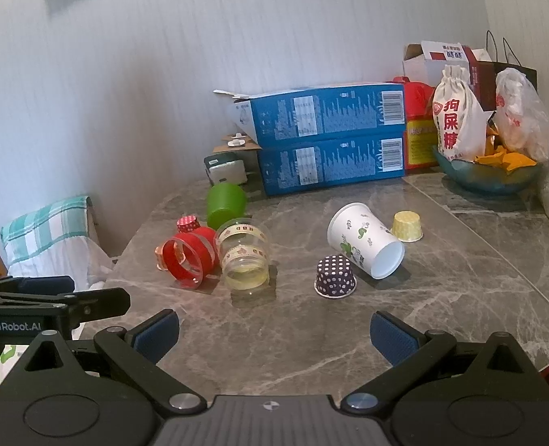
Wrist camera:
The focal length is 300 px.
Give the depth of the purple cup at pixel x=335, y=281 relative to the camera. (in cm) 31.2 cm
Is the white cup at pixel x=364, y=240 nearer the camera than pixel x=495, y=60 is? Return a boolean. true
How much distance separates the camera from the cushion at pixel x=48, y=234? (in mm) 750 mm
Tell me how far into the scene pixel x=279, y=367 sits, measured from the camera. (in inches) 9.8 in
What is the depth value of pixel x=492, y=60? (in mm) 643 mm
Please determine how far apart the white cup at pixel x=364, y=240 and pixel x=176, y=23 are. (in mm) 737 mm
